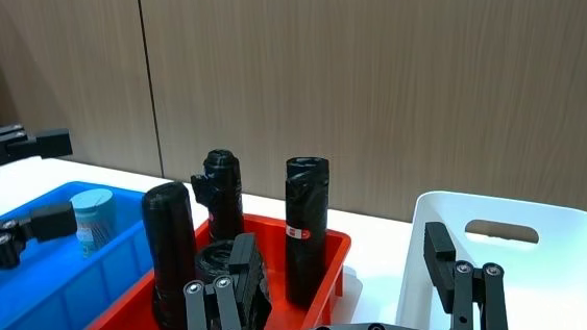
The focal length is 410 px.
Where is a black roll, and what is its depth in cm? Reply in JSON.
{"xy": [307, 183], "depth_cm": 41.4}
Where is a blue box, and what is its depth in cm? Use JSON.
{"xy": [58, 288], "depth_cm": 38.3}
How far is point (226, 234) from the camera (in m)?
0.462
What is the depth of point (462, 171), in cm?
56.7
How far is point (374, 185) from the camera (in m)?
0.618
